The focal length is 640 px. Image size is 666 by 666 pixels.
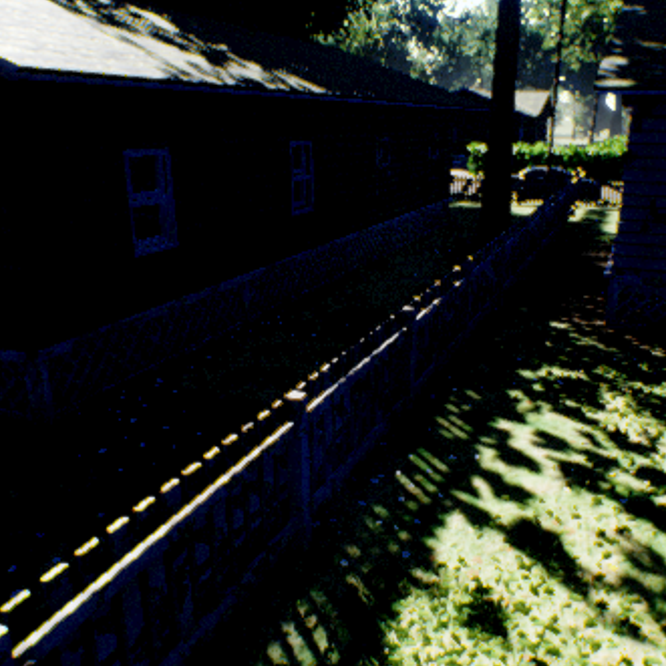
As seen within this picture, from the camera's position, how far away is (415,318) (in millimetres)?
8607

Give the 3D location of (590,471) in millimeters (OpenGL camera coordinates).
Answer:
(3101, -1671, -7512)

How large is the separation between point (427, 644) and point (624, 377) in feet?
22.6

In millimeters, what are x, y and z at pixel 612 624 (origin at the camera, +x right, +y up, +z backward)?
(2352, -2450, -5216)

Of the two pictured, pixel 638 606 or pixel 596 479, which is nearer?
pixel 638 606

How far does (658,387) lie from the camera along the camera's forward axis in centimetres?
992

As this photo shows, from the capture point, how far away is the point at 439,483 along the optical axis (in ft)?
24.2

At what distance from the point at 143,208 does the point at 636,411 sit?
51.2 ft

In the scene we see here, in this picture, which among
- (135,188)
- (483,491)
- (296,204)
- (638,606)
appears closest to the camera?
(638,606)

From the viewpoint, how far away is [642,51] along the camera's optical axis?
11716mm

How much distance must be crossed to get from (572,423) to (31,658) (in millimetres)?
7268

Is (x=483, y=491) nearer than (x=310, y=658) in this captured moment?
No

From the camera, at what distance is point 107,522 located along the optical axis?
6861 millimetres

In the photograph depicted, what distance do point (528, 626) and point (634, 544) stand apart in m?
1.73

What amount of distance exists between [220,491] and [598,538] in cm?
391

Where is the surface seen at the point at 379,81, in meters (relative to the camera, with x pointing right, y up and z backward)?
(1.39, 7.30, -18.82)

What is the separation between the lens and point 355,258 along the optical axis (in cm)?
1814

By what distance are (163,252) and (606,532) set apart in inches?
308

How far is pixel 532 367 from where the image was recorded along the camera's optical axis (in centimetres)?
1085

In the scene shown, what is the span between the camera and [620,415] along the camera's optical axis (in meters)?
8.92

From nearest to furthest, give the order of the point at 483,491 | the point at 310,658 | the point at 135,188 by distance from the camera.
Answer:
the point at 310,658
the point at 483,491
the point at 135,188

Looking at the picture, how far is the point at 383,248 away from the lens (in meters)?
20.1

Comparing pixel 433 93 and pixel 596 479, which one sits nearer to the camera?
pixel 596 479
